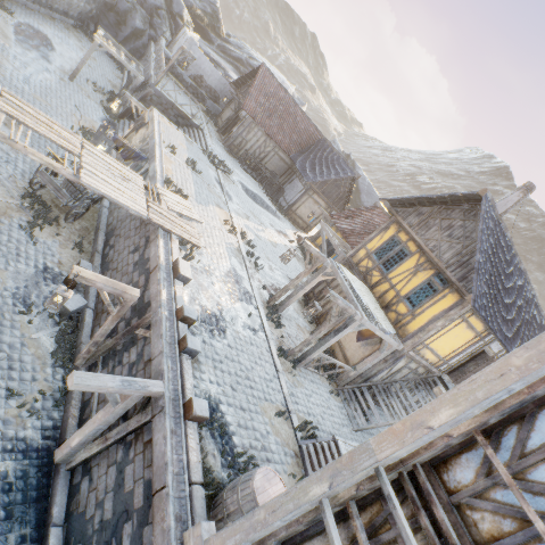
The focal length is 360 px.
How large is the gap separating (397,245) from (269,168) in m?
16.8

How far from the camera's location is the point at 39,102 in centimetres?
1866

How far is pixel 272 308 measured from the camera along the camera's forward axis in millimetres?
14150

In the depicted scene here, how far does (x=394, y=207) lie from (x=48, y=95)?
18.6 meters

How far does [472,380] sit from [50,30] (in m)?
33.7

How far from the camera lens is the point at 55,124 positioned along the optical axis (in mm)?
11019

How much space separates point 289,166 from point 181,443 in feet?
86.9

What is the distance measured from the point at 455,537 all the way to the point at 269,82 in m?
30.0

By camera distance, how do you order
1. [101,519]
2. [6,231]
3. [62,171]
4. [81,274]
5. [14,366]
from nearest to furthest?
[101,519] < [81,274] < [14,366] < [62,171] < [6,231]

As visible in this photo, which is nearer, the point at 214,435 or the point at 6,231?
the point at 214,435

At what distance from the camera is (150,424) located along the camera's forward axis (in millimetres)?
7567

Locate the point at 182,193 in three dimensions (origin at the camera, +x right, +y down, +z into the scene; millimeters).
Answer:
(-3544, -3116, 14881)

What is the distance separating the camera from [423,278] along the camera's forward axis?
1440 cm

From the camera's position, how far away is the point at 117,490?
705 cm

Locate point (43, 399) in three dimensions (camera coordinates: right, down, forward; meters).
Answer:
(-5.56, 3.13, 9.12)

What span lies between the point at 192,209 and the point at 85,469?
9730mm

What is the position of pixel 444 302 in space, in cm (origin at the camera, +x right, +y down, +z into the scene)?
(650, 112, 1335)

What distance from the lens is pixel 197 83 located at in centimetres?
3094

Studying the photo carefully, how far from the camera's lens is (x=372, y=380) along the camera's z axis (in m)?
14.5

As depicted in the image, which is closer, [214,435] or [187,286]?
[214,435]

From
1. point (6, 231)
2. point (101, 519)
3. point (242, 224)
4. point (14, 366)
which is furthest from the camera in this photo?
point (242, 224)

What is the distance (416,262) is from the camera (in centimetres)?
1492

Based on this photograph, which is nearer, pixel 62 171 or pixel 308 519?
pixel 308 519
